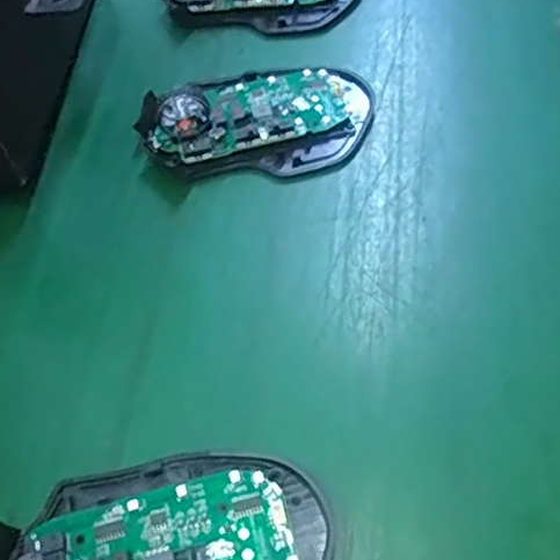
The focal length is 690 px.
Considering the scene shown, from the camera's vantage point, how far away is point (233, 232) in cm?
32.4

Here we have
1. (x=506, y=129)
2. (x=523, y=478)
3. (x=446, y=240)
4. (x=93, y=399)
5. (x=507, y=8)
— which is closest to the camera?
(x=523, y=478)

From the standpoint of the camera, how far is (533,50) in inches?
14.75

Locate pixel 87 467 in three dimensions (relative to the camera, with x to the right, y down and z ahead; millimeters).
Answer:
(-71, 70, 261)

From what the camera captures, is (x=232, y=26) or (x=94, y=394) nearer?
(x=94, y=394)

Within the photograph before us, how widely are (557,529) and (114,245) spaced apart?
0.719 feet

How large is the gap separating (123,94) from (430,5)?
0.188m

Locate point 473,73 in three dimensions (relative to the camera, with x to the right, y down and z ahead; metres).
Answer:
(0.105, -0.111, 0.367)

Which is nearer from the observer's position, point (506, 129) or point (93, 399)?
point (93, 399)

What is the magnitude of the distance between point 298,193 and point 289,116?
4.4 cm

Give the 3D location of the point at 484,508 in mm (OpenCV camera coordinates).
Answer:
(74, 82, 249)

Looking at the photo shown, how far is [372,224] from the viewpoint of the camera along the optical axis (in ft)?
1.046

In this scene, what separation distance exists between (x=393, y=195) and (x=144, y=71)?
6.49 inches

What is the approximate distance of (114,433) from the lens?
0.886ft

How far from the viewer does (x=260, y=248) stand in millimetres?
318

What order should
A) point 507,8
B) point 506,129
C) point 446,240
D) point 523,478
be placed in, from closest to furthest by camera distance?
point 523,478, point 446,240, point 506,129, point 507,8

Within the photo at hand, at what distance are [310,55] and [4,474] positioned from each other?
0.266 metres

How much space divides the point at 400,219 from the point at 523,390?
0.095 meters

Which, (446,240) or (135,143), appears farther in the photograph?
(135,143)

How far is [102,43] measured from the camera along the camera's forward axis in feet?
1.350

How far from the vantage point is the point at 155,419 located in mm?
272

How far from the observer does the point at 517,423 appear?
26.4 cm

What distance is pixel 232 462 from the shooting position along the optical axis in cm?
25.7
